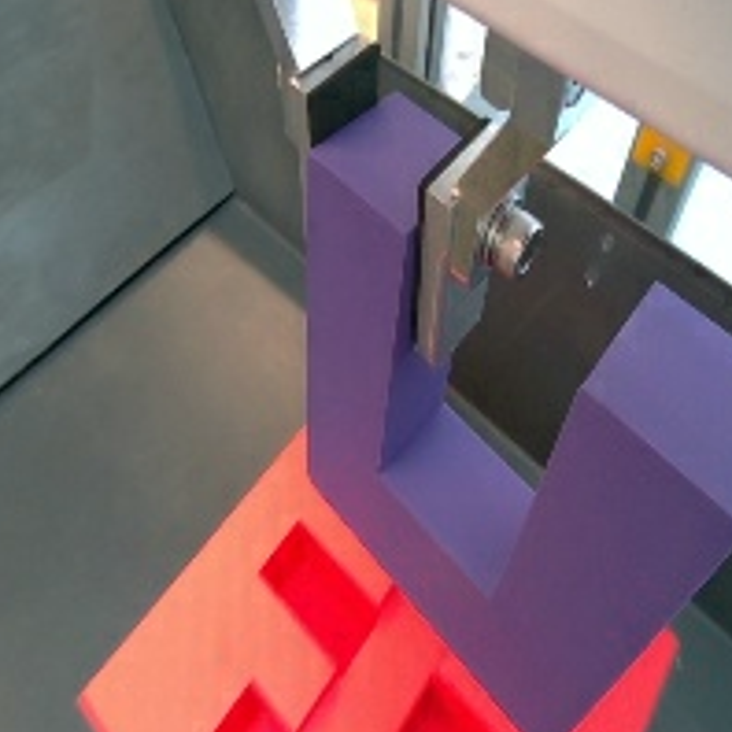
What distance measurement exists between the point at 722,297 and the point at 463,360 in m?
0.18

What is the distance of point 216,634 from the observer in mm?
310

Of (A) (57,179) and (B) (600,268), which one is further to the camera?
(A) (57,179)

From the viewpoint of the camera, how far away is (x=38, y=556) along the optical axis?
1.256 feet

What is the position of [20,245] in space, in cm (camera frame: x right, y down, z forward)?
(-27.4, -7.1, 45.4)

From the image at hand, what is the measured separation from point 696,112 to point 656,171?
336 millimetres

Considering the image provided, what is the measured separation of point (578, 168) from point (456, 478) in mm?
301

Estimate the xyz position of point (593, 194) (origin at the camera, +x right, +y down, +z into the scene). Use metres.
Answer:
(0.134, -0.076, 0.344)

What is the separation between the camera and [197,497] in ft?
1.34

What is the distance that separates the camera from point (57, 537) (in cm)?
39.0

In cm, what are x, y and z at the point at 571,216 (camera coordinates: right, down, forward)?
(12.6, -6.9, 35.8)

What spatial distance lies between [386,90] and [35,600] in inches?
13.77

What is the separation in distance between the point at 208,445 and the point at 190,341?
3.10 inches

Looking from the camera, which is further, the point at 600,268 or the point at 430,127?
the point at 600,268

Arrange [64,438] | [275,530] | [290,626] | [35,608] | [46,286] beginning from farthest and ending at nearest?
1. [46,286]
2. [64,438]
3. [35,608]
4. [275,530]
5. [290,626]

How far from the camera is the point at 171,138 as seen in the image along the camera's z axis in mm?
525

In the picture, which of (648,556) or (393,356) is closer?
(648,556)

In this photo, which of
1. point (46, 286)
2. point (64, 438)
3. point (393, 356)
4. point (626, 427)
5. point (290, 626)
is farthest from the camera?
point (46, 286)

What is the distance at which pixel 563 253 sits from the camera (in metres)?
0.37

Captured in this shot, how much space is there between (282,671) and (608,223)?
10.54 inches

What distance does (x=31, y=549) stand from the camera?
38.5cm

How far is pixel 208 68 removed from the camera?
1.713 feet

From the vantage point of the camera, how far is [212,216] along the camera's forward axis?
1.781ft
